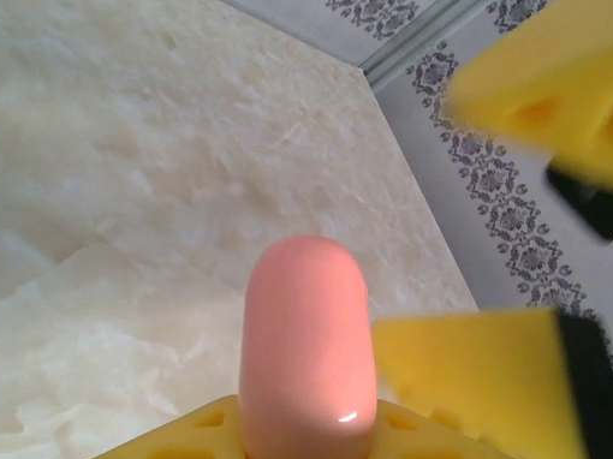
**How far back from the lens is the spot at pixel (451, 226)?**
about 0.68 m

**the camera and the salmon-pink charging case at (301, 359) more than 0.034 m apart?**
yes

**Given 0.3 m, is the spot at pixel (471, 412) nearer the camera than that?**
yes

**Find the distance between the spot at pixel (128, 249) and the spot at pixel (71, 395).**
about 0.08 m

